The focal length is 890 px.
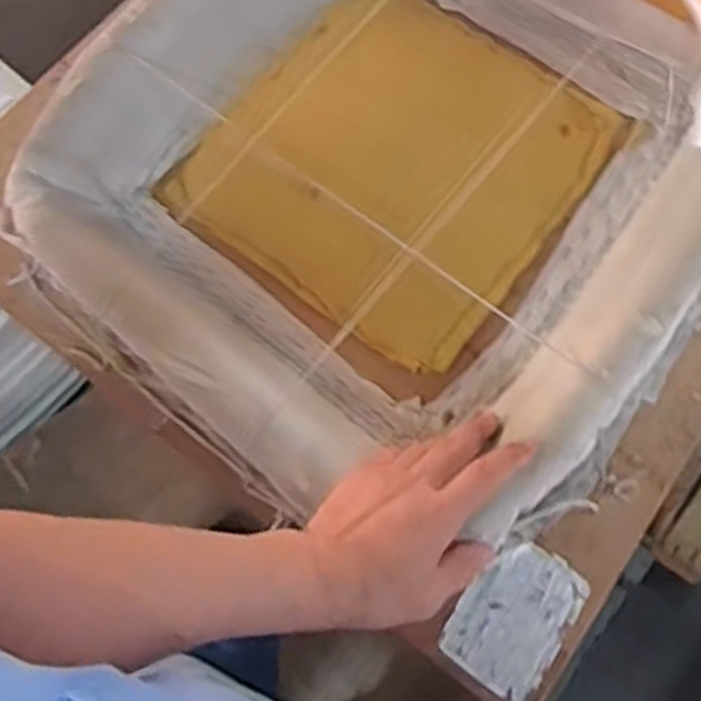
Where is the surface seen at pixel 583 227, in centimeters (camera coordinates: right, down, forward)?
(20.4, -10.6, 75.3)

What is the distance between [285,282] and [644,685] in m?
1.190

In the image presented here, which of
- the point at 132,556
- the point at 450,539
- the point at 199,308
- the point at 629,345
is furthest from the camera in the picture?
the point at 199,308

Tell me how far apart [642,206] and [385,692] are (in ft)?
2.975

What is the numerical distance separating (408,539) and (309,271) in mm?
264

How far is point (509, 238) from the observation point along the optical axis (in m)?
0.732

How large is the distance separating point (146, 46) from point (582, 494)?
52.4 cm

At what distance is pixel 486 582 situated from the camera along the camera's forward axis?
692 mm

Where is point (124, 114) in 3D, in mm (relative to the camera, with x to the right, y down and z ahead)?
(-195, -207, 775)

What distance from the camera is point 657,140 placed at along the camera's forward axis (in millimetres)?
771

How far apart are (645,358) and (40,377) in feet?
3.931

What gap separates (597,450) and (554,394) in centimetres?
6.3

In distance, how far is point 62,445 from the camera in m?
1.547

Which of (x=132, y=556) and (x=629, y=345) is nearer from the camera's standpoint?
(x=132, y=556)

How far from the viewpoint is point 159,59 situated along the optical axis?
2.558 feet

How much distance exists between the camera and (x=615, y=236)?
0.747 m

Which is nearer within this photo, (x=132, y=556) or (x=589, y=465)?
(x=132, y=556)

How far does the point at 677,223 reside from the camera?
0.705 m

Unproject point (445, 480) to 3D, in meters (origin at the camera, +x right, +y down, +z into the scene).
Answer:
(0.065, 0.084, 0.610)

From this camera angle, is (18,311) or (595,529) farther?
(18,311)

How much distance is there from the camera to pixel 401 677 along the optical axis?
4.522ft

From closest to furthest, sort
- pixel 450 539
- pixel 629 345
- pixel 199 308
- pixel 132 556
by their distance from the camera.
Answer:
pixel 132 556 < pixel 450 539 < pixel 629 345 < pixel 199 308

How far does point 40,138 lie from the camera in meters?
0.752
